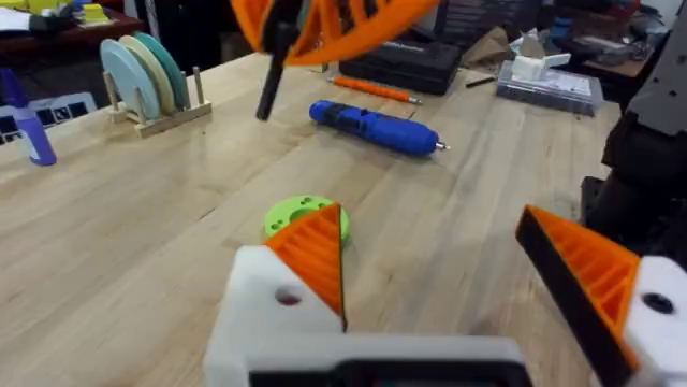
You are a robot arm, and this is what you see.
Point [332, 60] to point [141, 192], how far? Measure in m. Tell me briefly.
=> The straight-line distance between point [332, 60] and point [141, 192] is 0.415 meters.
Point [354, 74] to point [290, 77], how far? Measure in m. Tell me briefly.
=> The straight-line distance between point [354, 74] and point [290, 77] is 0.136 meters.
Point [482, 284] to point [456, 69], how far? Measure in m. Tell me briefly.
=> The straight-line distance between point [482, 284] and point [456, 69] is 0.592 meters.
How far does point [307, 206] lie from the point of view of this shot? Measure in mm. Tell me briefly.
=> The distance from the camera to point [307, 206] is 427 millimeters.
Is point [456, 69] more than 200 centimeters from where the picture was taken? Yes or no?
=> no
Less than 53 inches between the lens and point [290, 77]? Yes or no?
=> yes
